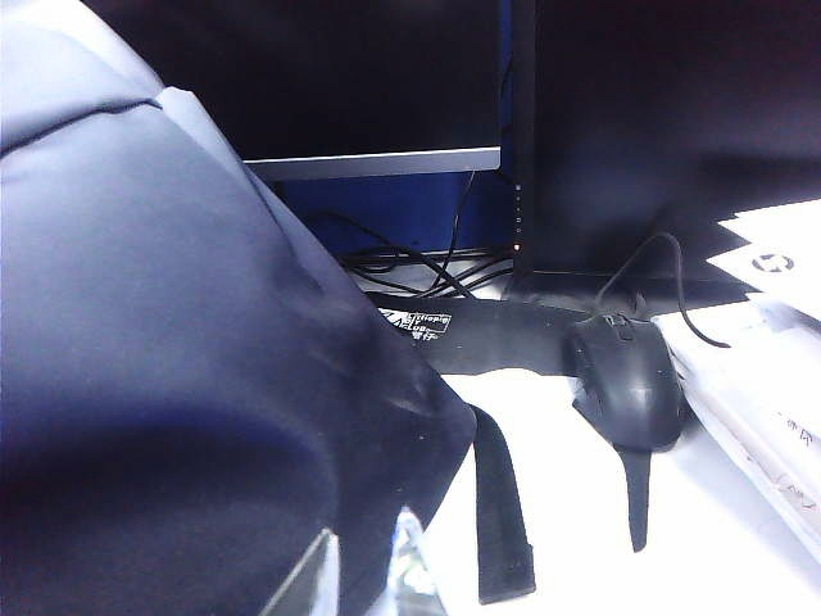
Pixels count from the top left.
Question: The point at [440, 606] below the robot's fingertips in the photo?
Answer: yes

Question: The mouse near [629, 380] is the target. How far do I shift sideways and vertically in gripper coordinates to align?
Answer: right 13.2 cm / down 14.1 cm

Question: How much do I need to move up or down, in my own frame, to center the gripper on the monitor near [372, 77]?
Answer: up 0.5 cm

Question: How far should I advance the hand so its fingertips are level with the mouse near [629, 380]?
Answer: 21.8 cm

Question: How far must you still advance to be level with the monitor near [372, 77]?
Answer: 36.7 cm

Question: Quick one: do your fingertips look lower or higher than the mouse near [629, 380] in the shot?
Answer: lower

